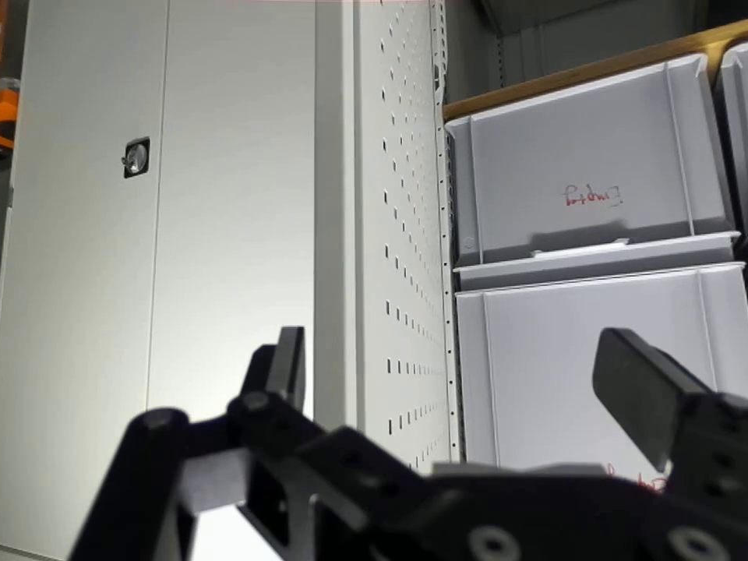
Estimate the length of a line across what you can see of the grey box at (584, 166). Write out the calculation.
Actual size ~ 25.6 cm
Endpoints: (573, 86), (595, 244)
Size in pixels = sqrt((595 - 573)**2 + (244 - 86)**2) = 160 px
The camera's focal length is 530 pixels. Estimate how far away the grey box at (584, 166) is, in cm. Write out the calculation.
Depth = focal length * actual size / size in pixels = 530 * 25.6 / 160 = 84.8 cm
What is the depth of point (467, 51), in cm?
128.6
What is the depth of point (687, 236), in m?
0.74
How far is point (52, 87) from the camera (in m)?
1.55
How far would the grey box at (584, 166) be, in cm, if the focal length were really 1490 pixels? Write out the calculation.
Depth = focal length * actual size / size in pixels = 1490 * 25.6 / 160 = 238.4 cm
